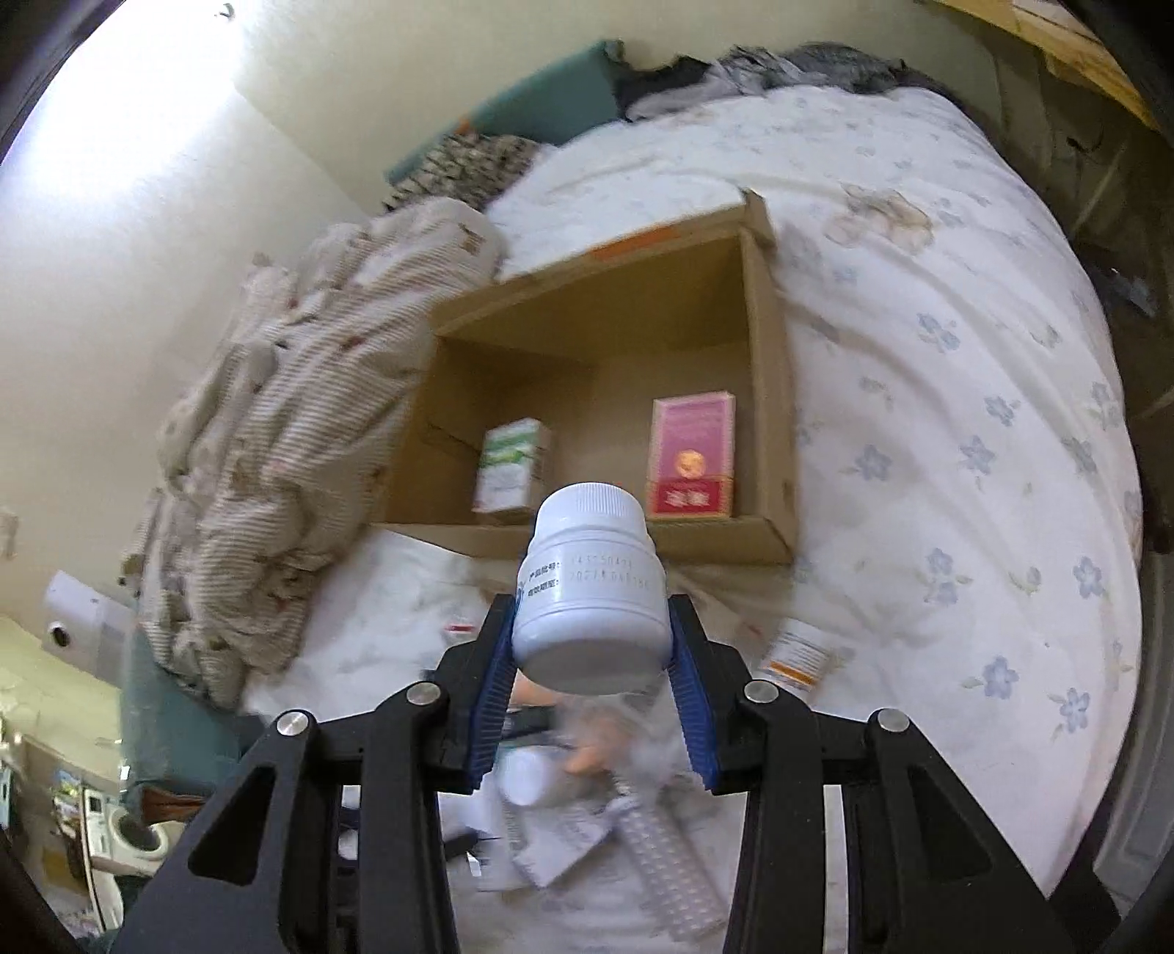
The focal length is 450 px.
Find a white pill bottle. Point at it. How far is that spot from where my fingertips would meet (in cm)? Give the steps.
Where the fingertips would meet: pixel (594, 614), depth ≈ 12.9 cm
White pill bottle: pixel (591, 588), depth ≈ 10.0 cm
Ahead = object depth - fingertip depth = 10.0 - 12.9 = -2.9 cm
Right of the fingertips ≈ -0.1 cm
Down from the fingertips ≈ -1.4 cm
Distance = √(ahead² + right² + down²) = √((-2.9)² + (-0.1)² + (-1.4)²) = 3.2 cm
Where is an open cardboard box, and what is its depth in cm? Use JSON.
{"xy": [771, 397], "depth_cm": 20.7}
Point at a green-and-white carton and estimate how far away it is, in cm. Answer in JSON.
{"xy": [511, 467], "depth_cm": 36.3}
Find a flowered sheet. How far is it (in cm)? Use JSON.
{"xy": [954, 441], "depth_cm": 20.5}
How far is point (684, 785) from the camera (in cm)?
20.9
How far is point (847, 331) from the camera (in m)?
0.27
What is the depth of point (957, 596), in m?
0.18
